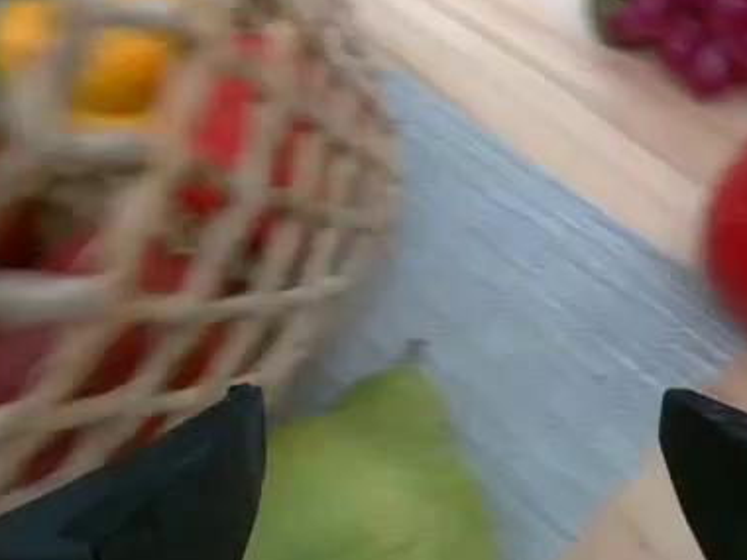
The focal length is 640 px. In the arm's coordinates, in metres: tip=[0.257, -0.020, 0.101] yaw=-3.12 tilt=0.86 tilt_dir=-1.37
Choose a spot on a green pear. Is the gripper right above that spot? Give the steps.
Green pear: at (370, 523)
Where the gripper would land: (515, 515)
Error right in the image ≈ -0.030 m
Error up in the image ≈ -0.011 m
Image right, in the arm's axes = (cos(yaw), sin(yaw)) = (cos(-3.12), sin(-3.12)) = (-1.000, -0.022)
Image up, in the arm's axes = (-sin(yaw), cos(yaw)) = (0.022, -1.000)
Move = error right · image right + error up · image up = -0.030 · (-1.000, -0.022) + (-0.011) · (0.022, -1.000) = (0.030, 0.012) m
Goal = tip + move = (0.257, -0.020) + (0.030, 0.012) = (0.287, -0.008) m
Distance to move = √(0.030² + 0.012²) = 0.032 m
Lined up (within 0.02 m)? 0.032 ≥ 0.02, so no
